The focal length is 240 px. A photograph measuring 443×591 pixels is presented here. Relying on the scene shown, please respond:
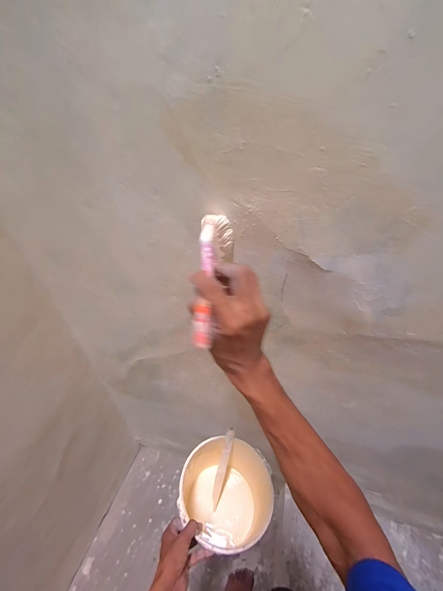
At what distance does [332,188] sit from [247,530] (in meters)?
0.805

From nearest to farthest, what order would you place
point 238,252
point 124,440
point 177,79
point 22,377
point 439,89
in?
point 439,89
point 177,79
point 238,252
point 22,377
point 124,440

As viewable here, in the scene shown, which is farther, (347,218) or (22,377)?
(22,377)

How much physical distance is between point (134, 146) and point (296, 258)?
26.9cm

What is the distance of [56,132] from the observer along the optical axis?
1.158 ft

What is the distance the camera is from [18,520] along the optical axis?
70.6 centimetres

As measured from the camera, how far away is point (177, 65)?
0.254 m

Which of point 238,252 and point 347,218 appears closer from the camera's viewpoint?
point 347,218

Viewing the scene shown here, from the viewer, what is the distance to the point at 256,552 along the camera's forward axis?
1073 mm

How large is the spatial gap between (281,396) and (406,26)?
1.179 feet

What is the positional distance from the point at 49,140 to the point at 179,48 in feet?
0.811

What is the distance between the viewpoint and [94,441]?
0.953 m

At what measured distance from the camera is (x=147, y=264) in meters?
0.471

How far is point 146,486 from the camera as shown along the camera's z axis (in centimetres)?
124.6

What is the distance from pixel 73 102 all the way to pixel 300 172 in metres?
0.312

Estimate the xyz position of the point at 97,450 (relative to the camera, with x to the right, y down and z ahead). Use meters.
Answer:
(-0.507, 0.632, 0.979)

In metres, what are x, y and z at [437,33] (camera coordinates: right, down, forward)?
(0.173, -0.210, 0.202)

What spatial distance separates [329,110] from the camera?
248 mm

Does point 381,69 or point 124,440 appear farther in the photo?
point 124,440

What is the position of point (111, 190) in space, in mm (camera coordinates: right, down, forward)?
(-171, -162, 377)

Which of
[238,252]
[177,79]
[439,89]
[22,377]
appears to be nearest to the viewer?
[439,89]

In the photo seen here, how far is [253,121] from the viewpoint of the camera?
0.881ft

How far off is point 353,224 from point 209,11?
0.256 m
